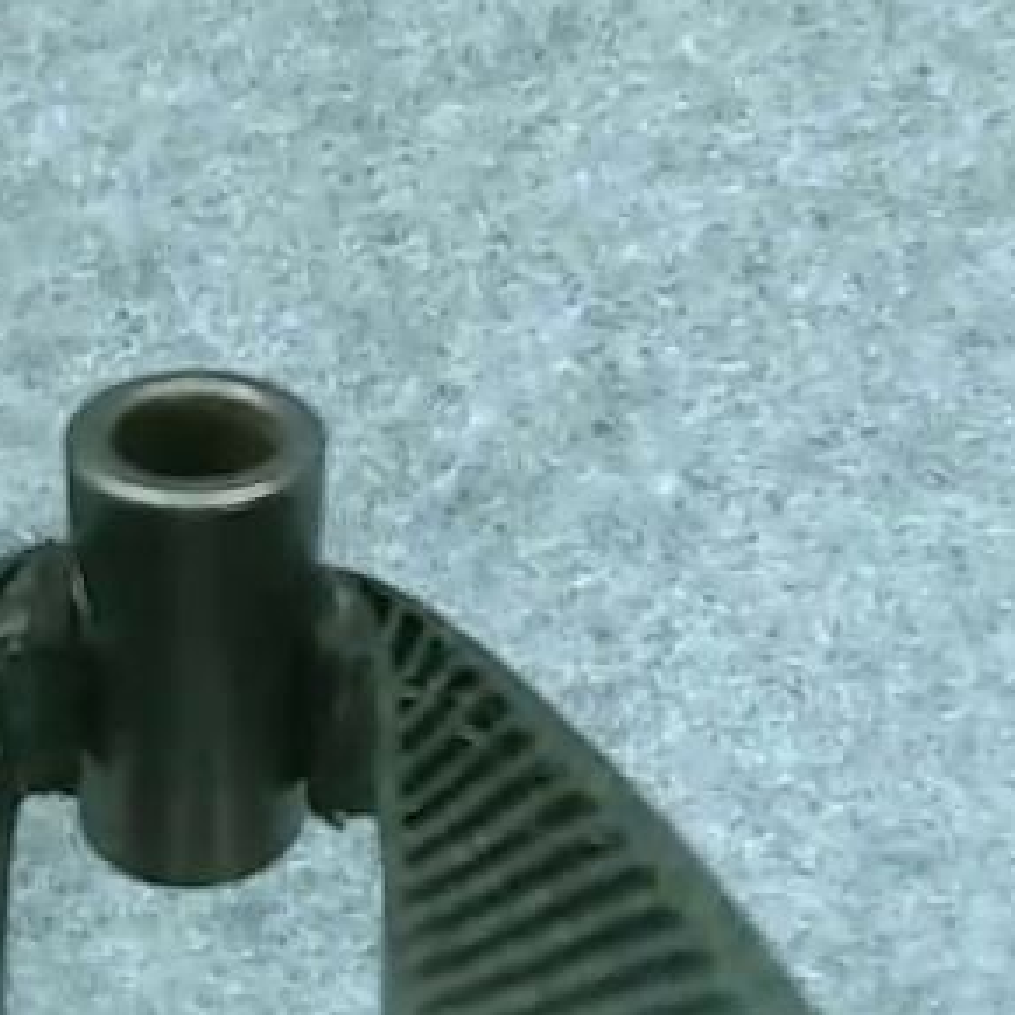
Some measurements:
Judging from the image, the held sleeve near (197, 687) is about 38mm long.
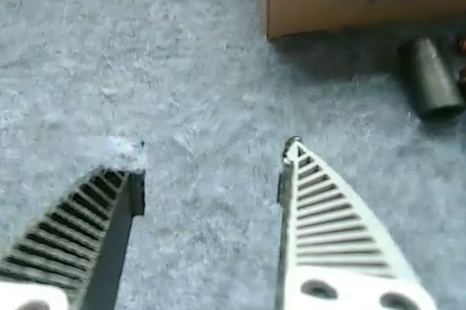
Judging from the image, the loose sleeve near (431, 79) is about 37mm long.
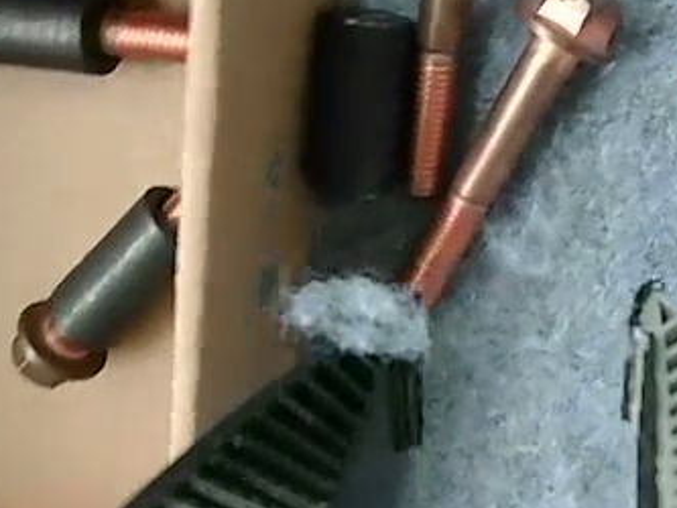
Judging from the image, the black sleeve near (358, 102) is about 37mm long.
